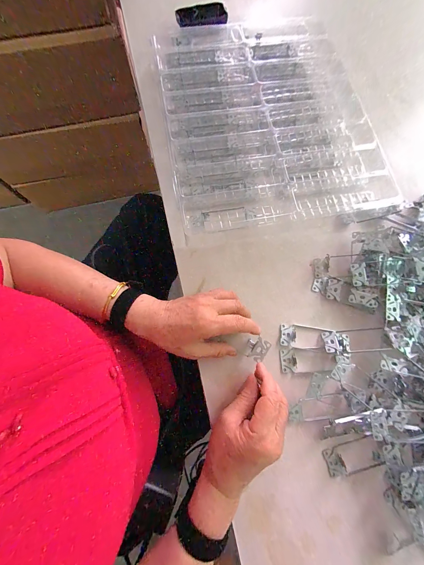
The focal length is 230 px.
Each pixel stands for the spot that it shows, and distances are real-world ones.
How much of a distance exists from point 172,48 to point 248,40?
149mm

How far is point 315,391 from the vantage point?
30.7cm

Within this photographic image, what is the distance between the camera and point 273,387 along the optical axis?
28.2 cm

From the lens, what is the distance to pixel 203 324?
28.8 centimetres

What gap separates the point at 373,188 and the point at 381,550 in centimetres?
50.4

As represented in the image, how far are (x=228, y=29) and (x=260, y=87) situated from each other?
6.22 inches

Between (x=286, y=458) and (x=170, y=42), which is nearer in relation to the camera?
(x=286, y=458)

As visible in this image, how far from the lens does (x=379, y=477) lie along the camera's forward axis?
11.76 inches

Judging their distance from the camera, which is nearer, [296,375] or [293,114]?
[296,375]

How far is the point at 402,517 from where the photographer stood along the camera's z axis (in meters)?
0.284

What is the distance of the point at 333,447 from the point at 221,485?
6.59 inches

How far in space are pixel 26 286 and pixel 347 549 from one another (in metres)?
0.519

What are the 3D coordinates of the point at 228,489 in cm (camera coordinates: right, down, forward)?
(1.9, 23.2, 25.5)

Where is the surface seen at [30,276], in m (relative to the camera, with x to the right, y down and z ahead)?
(-0.229, -0.007, 0.292)

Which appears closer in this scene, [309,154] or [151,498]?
[151,498]

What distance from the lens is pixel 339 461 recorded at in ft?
0.999

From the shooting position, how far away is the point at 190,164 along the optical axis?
38.9cm

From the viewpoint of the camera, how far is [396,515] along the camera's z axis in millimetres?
286

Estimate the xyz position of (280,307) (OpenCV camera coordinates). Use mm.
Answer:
(110, 42, 366)

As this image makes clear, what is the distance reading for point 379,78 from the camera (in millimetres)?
489

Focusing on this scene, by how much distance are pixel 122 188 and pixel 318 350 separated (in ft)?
1.243
